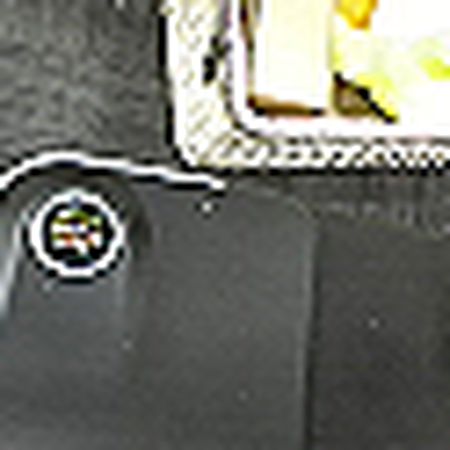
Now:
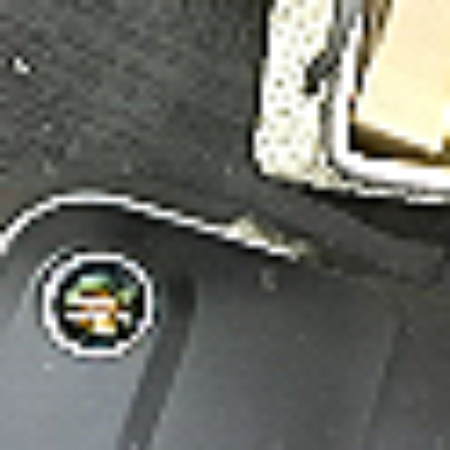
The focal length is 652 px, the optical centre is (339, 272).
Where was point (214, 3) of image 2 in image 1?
[116, 32]
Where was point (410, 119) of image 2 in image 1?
[293, 81]
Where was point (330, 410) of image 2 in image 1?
[277, 300]
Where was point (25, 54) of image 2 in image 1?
out of view
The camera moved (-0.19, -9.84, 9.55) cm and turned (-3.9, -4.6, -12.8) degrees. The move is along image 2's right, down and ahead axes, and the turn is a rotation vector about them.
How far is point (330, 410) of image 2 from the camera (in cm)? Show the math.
Match in image 1: (277, 300)
Lens distortion: small
Without the rotation = (277, 300) rotated by (3.9, 4.6, 12.8) degrees = (329, 247)
Shift in y = 247 - 410 = -163 px
Pixels from centre = 247 - 272 = -25 px
Depth = (focal length × move down - pixels from centre × move ahead) / shift = (652 × (-9.84) - (-25) × 9.55) / (-163) = (-6415.68 - (-238.75)) / (-163) = -6176.93 / (-163) = 37.9 cm
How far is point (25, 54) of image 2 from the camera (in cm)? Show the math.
Match in image 1: out of view, so can't triangulate
Estimated depth ≈ 53.4 cm
